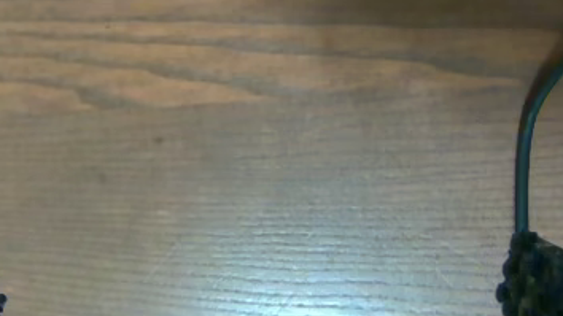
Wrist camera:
Tell me the distance from the camera to the surface at x=221, y=238.
Answer:
246 mm
What is the distance between the camera and the surface at x=143, y=294?
Answer:
255 mm
Between the surface at x=339, y=153 and the surface at x=35, y=118, how far is it?
Answer:
164 mm
Can you measure the surface at x=53, y=296 to the surface at x=415, y=238?
Answer:
184 mm
What distance separates the surface at x=53, y=296 from the camera?
Answer:
267 mm
What distance is the surface at x=35, y=118 from the camera at?
Answer:
269 mm
